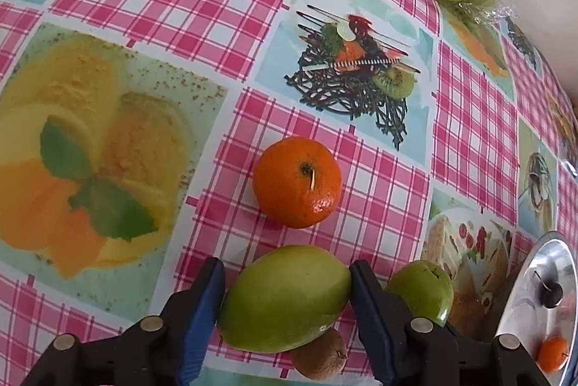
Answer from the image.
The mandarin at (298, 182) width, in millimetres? 37 millimetres
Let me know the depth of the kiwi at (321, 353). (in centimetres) 11.5 centimetres
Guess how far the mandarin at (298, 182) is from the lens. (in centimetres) 11.6 centimetres
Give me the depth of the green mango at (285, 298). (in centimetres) 9.8 centimetres
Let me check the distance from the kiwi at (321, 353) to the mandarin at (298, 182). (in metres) 0.072 metres
